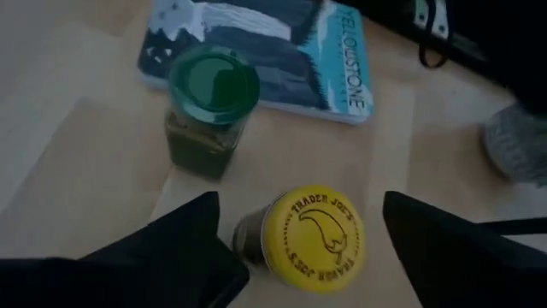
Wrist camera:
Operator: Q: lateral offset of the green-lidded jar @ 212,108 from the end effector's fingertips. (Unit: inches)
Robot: left: 1.6
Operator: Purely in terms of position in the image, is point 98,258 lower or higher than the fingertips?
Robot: lower
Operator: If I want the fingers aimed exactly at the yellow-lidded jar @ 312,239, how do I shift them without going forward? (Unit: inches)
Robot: right: 0.2 and down: 0.9
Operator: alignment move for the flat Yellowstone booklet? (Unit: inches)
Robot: left: 0.8 and up: 2.3
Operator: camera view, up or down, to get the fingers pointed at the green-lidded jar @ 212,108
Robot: up
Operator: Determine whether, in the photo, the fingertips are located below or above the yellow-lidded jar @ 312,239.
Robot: above
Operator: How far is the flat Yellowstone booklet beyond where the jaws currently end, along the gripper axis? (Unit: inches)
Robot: 7.8
